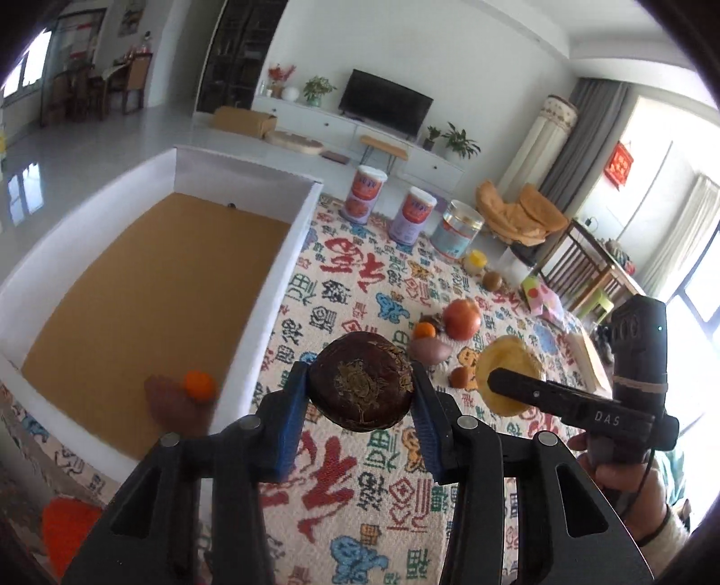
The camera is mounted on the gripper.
Say whether the point at x=537, y=227 is located less than 4300 mm from the camera that shot this. True or false?
True.
What is the true 3D distance from the point at x=393, y=243 to the point at x=522, y=87? Reply in plain English.
Close to 2965 mm.
What's the depth to the point at x=300, y=134? Reply in plain English.
The point at x=300, y=134 sits about 2500 mm away.
What distance is the point at x=393, y=243 from the camera at? Reply in plain English.
It's about 592 mm away.
How much greater is the camera distance to the point at x=153, y=416 than to the point at x=337, y=359? Reply in plain English.
by 71 mm
